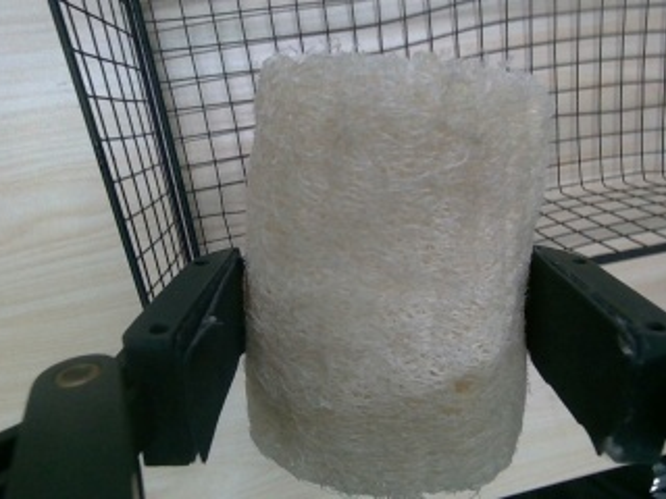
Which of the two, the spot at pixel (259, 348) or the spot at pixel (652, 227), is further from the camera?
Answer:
spot at pixel (652, 227)
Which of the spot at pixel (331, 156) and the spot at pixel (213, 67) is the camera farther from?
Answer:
spot at pixel (213, 67)
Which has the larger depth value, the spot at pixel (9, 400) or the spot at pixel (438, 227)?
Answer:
spot at pixel (9, 400)
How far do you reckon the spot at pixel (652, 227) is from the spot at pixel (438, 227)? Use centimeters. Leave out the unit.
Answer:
26.5
